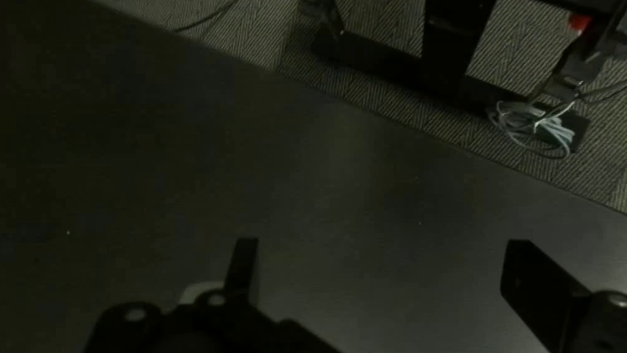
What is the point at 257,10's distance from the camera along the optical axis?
50.05 inches

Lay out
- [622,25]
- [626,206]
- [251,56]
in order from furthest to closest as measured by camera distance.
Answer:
[251,56] > [626,206] > [622,25]

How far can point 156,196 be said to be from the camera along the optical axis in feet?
1.439

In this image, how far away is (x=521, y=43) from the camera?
110.8 cm

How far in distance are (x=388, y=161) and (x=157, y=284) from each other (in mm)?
251

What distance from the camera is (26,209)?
18.77 inches

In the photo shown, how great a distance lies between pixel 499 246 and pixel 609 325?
276 mm

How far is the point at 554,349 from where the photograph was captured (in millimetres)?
133

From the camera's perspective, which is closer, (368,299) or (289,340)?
(289,340)

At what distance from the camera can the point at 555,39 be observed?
109.1cm

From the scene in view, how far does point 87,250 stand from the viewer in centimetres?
45.8

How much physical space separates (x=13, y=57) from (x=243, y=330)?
516 millimetres

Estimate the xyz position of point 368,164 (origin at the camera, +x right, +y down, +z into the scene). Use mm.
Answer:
(46, -10, 389)

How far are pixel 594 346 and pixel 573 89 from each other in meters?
0.314

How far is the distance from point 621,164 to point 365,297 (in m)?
0.918

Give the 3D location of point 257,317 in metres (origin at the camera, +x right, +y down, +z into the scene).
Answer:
(-0.013, 0.033, 0.105)

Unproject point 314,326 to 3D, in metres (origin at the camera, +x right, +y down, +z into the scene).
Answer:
(0.000, 0.133, 0.398)

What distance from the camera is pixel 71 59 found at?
1.520 ft

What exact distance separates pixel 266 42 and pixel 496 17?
0.583 meters

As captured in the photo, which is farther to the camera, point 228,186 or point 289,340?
point 228,186

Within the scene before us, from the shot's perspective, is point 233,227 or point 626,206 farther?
point 626,206

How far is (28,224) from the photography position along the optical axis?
47.6 centimetres

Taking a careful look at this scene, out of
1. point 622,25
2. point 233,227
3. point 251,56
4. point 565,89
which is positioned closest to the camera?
point 622,25
